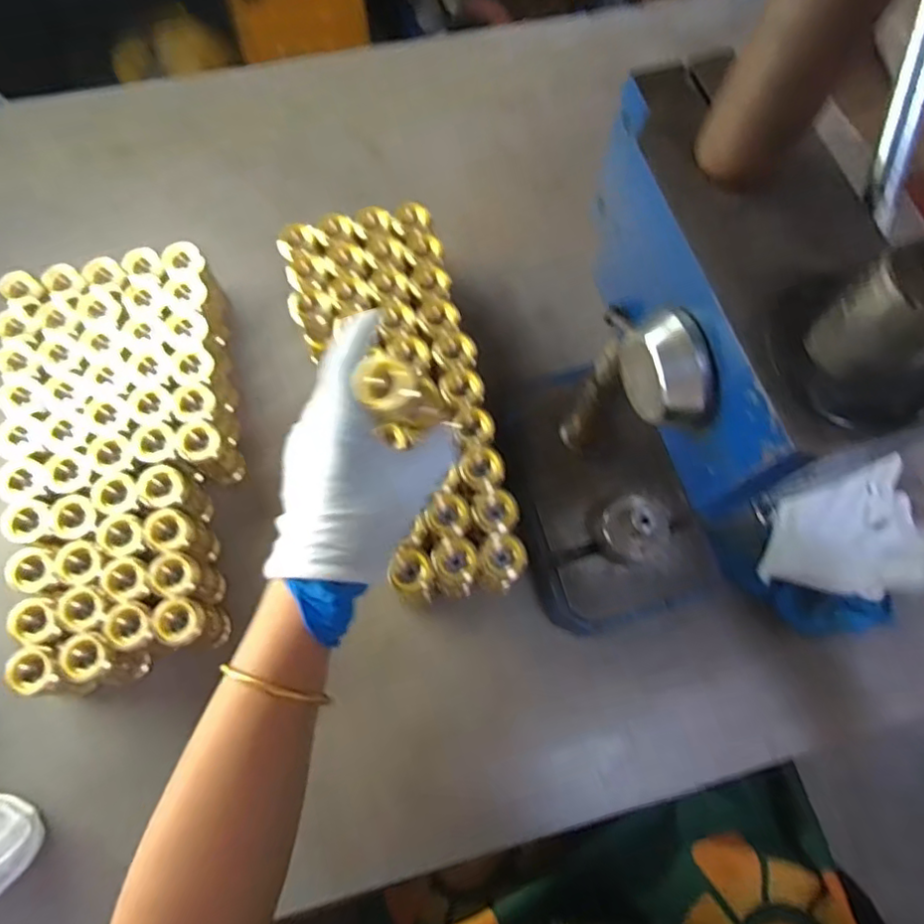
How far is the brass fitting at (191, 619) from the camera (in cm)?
44.4
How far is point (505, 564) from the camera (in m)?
0.408
